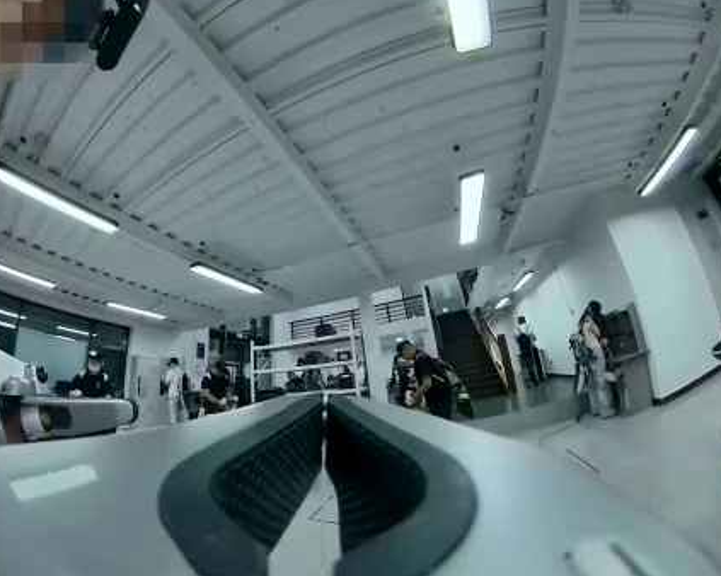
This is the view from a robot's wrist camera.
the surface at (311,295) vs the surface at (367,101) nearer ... The surface at (367,101).
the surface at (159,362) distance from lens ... 5.44 m.
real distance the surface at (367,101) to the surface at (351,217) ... 1.48 m.
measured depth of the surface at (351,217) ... 3.00 m.
